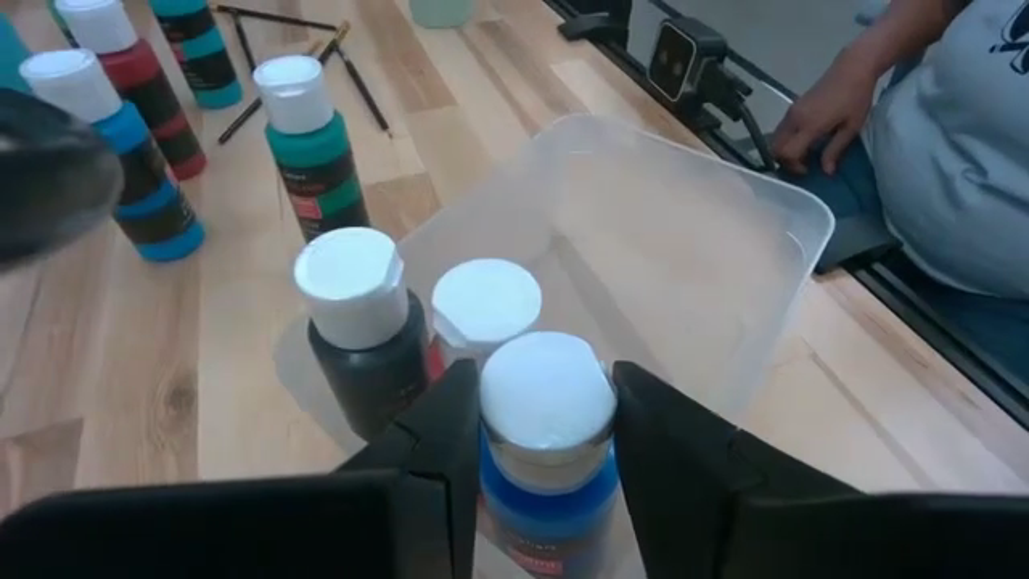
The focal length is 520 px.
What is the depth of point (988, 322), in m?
0.52
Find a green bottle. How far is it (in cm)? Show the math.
Position in the image: (312, 151)
Edge pixels: (273, 156), (346, 135)
Span in pixels = √((346 - 273)² + (156 - 135)²) = 76 px
True span ≈ 3.1 cm
Depth = focal length · true span / span in pixels = 520 · 3.1 / 76 = 21.2 cm
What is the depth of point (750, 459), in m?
0.07
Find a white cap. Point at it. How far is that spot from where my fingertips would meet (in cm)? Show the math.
Where the fingertips would meet: at (566, 386), depth ≈ 11.0 cm
White cap: at (286, 74), depth ≈ 20.3 cm
Ahead = object depth - fingertip depth = 20.3 - 11.0 = 9.3 cm
Right of the fingertips ≈ -10.1 cm
Down from the fingertips ≈ -10.6 cm
Distance = √(ahead² + right² + down²) = √(9.3² + (-10.1)² + (-10.6)²) = 17.3 cm
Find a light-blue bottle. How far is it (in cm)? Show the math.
Position in the image: (190, 31)
Edge pixels: (178, 59), (223, 37)
Span in pixels = √((223 - 178)² + (59 - 37)²) = 50 px
True span ≈ 3.2 cm
Depth = focal length · true span / span in pixels = 520 · 3.2 / 50 = 33.3 cm
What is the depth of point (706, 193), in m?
0.32
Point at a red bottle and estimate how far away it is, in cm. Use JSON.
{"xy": [102, 29], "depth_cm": 25.3}
